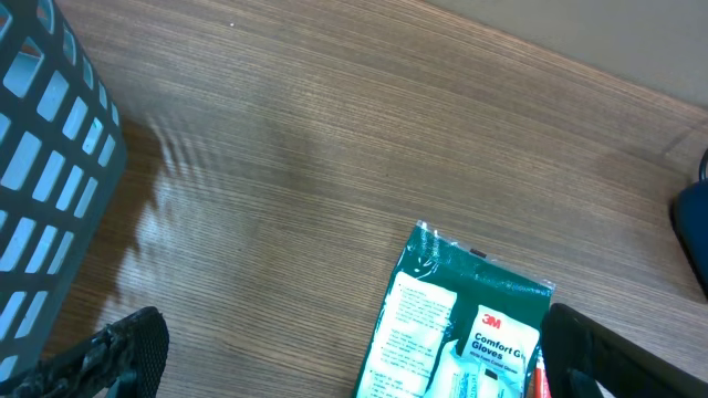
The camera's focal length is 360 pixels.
pixel x=454, y=24 observed depth:
39.3 cm
depth at pixel x=644, y=322:
33.1 cm
pixel x=226, y=182 camera distance:
30.2 cm
pixel x=513, y=273 depth estimate:
31.4 cm
pixel x=304, y=378 to pixel x=168, y=249 dist:
14.5 cm
viewer distance to pixel x=168, y=249:
28.0 cm
distance from camera to pixel x=430, y=307:
28.8 cm
